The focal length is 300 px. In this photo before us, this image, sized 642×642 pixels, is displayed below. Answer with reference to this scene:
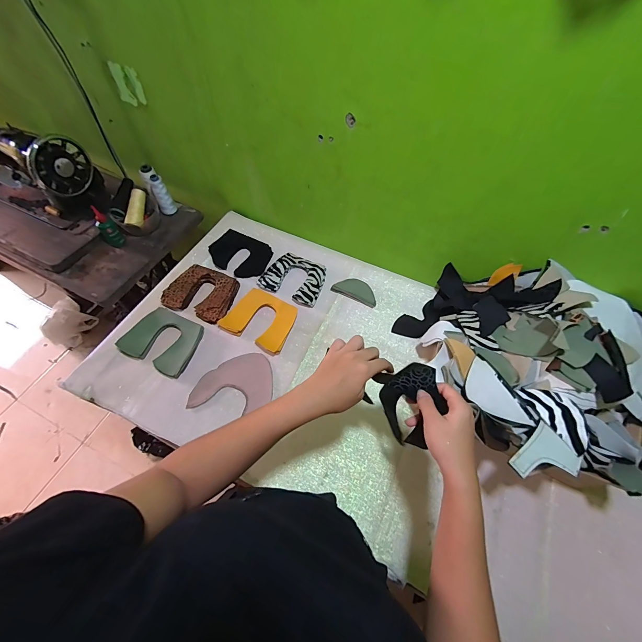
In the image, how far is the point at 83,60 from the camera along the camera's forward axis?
75.7 centimetres

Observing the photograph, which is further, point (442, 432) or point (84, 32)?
point (84, 32)

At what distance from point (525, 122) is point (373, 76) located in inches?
9.82

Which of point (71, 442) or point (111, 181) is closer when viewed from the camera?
point (111, 181)

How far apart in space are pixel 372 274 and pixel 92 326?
1477 mm

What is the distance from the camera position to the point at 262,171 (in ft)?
2.474

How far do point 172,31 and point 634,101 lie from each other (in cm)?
80.2

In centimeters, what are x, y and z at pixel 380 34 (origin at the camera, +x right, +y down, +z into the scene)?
(8.9, -42.9, 44.9)

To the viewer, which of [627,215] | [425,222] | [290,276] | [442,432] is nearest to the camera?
[442,432]

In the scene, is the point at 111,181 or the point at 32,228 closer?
the point at 32,228

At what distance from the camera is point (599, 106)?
1.315ft

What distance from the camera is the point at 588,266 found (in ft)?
1.964

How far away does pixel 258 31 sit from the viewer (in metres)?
0.528

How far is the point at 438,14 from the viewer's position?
0.415m

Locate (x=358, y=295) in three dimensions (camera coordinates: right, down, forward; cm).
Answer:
(9.5, -6.6, 76.1)

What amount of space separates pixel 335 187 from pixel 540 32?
0.402 meters

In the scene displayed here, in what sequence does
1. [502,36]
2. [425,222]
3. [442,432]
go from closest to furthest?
[442,432], [502,36], [425,222]

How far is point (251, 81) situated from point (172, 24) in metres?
0.193

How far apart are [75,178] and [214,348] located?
1.994ft

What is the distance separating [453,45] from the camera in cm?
43.3

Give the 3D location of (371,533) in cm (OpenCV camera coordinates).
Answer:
(8.6, 36.4, 51.4)

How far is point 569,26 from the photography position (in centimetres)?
36.9

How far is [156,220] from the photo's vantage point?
872 millimetres
